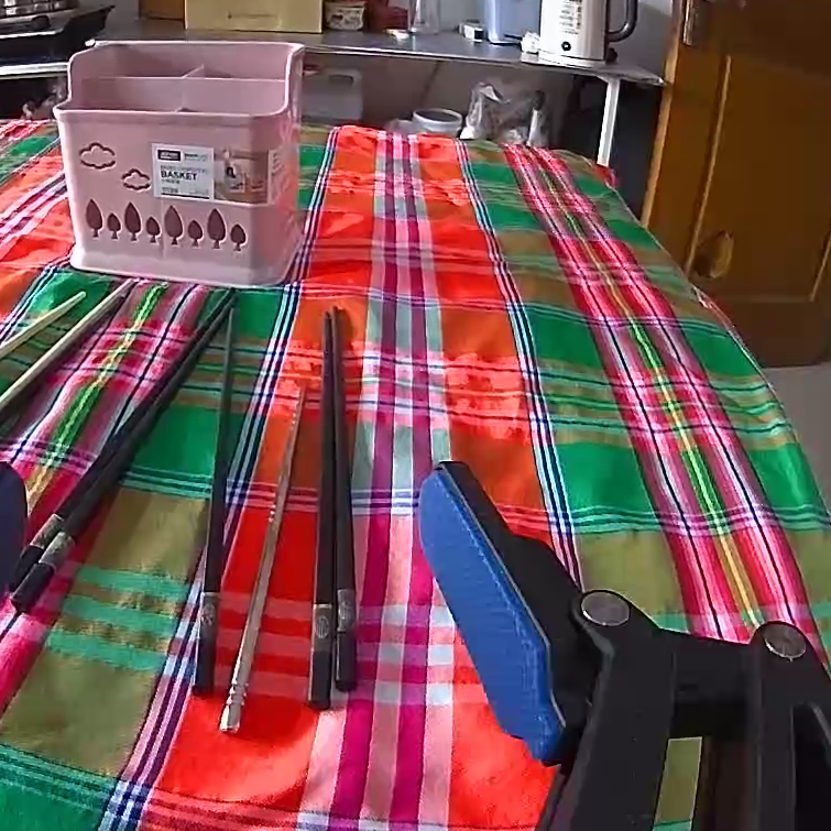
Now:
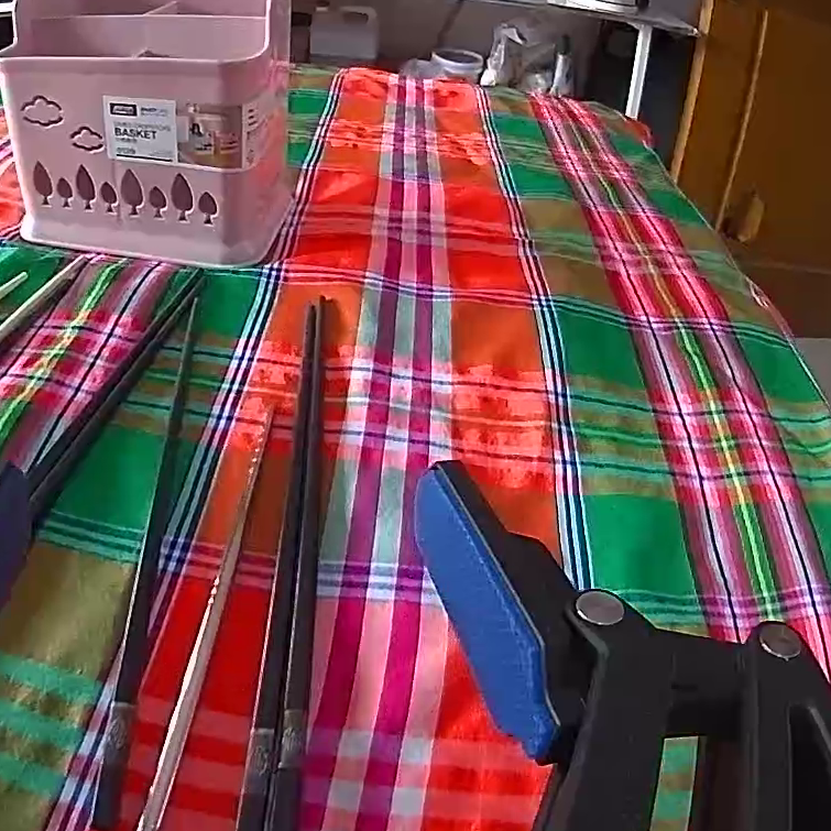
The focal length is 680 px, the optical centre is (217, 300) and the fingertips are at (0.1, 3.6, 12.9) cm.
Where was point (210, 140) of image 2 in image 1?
[242, 180]
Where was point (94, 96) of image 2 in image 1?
[144, 143]
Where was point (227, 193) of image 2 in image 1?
[255, 224]
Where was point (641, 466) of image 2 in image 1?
[601, 422]
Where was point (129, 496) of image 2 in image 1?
[195, 453]
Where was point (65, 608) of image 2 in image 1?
[152, 532]
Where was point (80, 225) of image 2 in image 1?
[126, 254]
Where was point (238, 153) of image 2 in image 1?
[264, 191]
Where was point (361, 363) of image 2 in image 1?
[370, 354]
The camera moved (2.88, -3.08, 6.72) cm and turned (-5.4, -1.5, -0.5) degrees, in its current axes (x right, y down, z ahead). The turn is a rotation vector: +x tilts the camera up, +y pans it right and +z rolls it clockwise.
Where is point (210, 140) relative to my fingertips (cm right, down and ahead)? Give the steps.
Match in image 1: (242, 180)
Lens distortion: small
Without the rotation = (242, 180) rotated by (5.4, 1.5, 0.5) degrees = (262, 113)
Parallax in x = 262 − 210 = 52 px
Pixels from centre = 262 − 217 = 45 px
Depth = (focal length × move right − pixels from centre × move ahead) / parallax = (680 × 2.88 − 45 × 6.72) / 52 = (1958.4 − 302.4) / 52 = 1656 / 52 = 31.8 cm
Right of the camera ≈ -0.3 cm
Down from the camera ≈ -7.7 cm
Offset = (right, down, depth) − fingertips = (-0.3, -7.7, 31.8) − (0.1, 3.6, 12.9) = (-0.4, -11.3, 18.9) cm
Is that point where the fingertips would close? no
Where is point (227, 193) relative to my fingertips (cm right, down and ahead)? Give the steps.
Match in image 1: (255, 224)
Lens distortion: small
Without the rotation = (255, 224) rotated by (5.4, 1.5, 0.5) degrees = (275, 158)
Parallax in x = 275 − 227 = 48 px
Pixels from centre = 275 − 217 = 58 px
Depth = (focal length × move right − pixels from centre × move ahead) / parallax = (680 × 2.88 − 58 × 6.72) / 48 = (1958.4 − 389.76) / 48 = 1568.64 / 48 = 32.7 cm
Right of the camera = (x − centre x) × depth / focal length = (227 − 217) × 32.7 / 680 = 0.5 cm
Down from the camera = (y − centre y) × depth / focal length = (193 − 300) × 32.7 / 680 = -5.1 cm
Offset = (right, down, depth) − fingertips = (0.5, -5.1, 32.7) − (0.1, 3.6, 12.9) = (0.4, -8.7, 19.8) cm
Is that point where the fingertips would close? no
